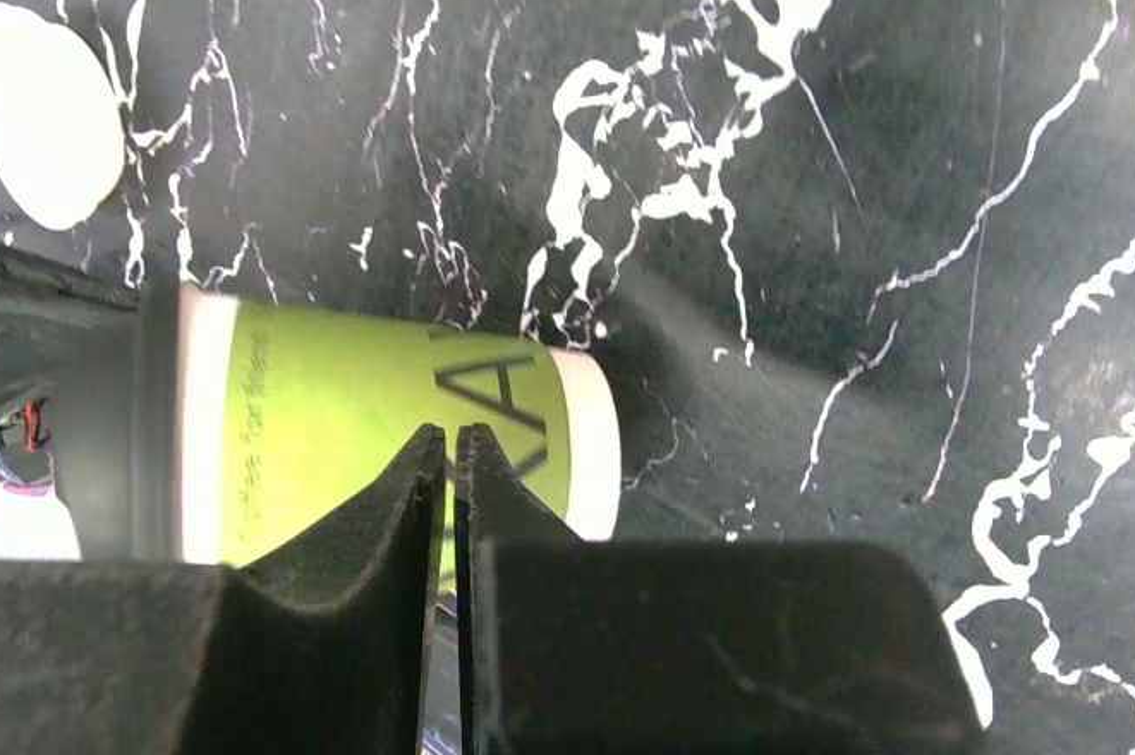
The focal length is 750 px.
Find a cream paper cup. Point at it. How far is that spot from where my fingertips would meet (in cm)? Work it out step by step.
Where the fingertips would meet: at (446, 439), depth: about 14.9 cm
Cream paper cup: at (315, 385), depth: about 16.5 cm
Forward = object depth - fingertip depth = 16.5 - 14.9 = 1.6 cm
Right of the fingertips: about -3.0 cm
Down from the fingertips: about -1.0 cm
Distance = sqrt(forward^2 + right^2 + down^2) = sqrt(1.6^2 + (-3.0)^2 + (-1.0)^2) = 3.5 cm
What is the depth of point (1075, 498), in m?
0.170
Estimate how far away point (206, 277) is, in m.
0.315
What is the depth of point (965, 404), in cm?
17.6
